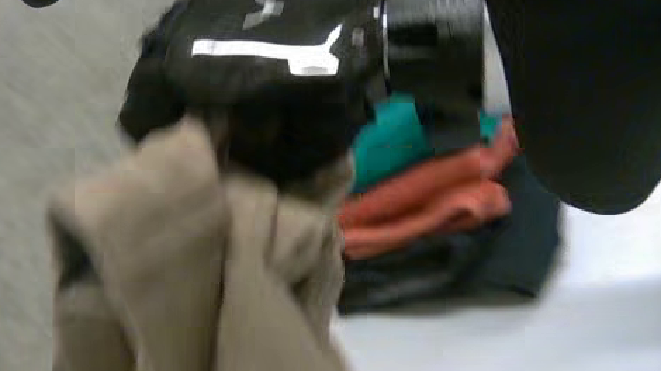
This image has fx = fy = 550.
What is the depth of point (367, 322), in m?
0.617
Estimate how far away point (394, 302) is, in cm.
60.5
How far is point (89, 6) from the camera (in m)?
0.814
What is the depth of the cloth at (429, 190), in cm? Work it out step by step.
Real span ≈ 6.9 cm
Edge pixels: (417, 166), (451, 231)
Apparent span = sqrt((451 - 417)^2 + (231 - 166)^2) = 73 px
Depth = focal length * real span / apparent span = 550 * 6.9 / 73 = 52.0 cm
